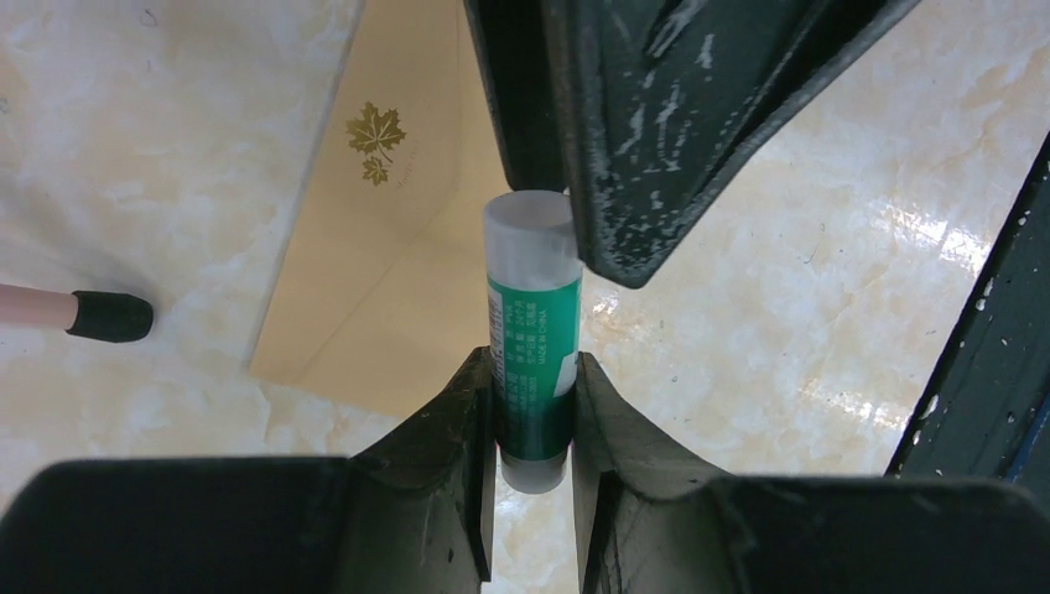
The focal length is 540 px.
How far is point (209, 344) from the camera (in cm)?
23.1
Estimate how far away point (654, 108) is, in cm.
7.1
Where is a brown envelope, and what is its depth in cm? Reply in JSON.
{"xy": [373, 274], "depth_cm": 23.3}
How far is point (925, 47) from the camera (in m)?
0.25
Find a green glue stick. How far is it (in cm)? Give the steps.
Pixel: (535, 335)
Edge pixels: (489, 344), (578, 339)
Span in the image = sqrt((578 - 489)**2 + (344 - 339)**2) = 89 px
Physical span ~ 1.8 cm
Depth = focal length * physical span / span in the image = 540 * 1.8 / 89 = 10.9 cm
